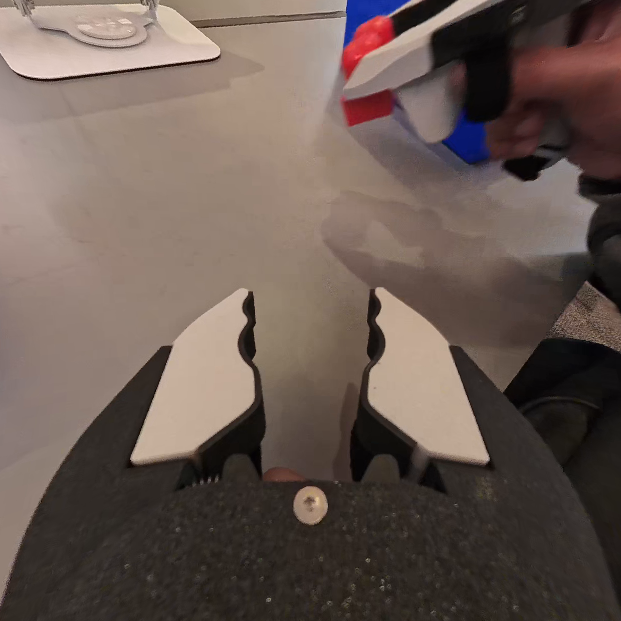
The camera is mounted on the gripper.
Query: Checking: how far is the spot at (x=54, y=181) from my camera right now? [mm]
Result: It's roughly 224 mm from the lens.
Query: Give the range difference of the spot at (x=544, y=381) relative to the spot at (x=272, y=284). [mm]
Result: Estimated 70 mm.
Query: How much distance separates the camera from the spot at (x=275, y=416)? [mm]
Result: It's about 164 mm away.
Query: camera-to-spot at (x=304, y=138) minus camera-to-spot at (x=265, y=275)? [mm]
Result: Roughly 98 mm farther from the camera.
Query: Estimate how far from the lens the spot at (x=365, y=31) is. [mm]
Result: It's roughly 171 mm from the lens.
